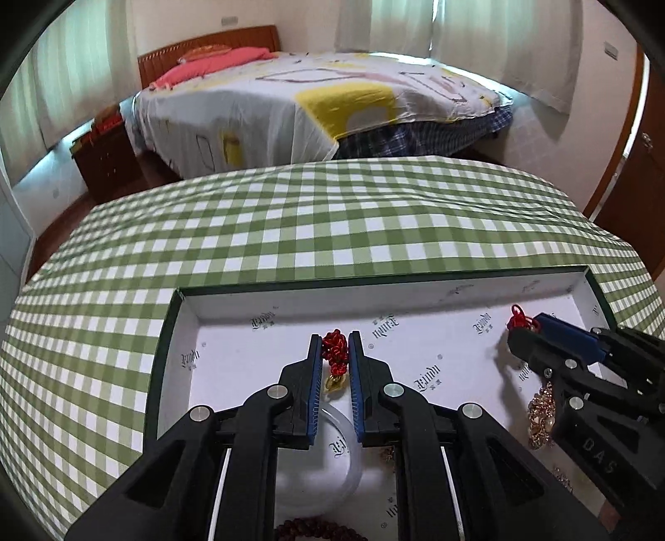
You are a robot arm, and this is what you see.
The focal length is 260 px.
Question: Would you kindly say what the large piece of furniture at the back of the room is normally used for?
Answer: It is a bed, which is normally used for sleeping or resting.

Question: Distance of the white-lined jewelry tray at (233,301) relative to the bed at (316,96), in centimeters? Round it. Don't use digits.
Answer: Thirty-three centimetres.

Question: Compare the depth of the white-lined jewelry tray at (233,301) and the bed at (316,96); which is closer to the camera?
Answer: The white-lined jewelry tray.

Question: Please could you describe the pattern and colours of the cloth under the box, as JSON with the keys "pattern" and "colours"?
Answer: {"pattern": "checked", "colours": ["green", "white"]}

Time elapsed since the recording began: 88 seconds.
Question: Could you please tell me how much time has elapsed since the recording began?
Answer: 88 seconds have elapsed since the recording began.

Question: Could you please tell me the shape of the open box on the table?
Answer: Rectangular

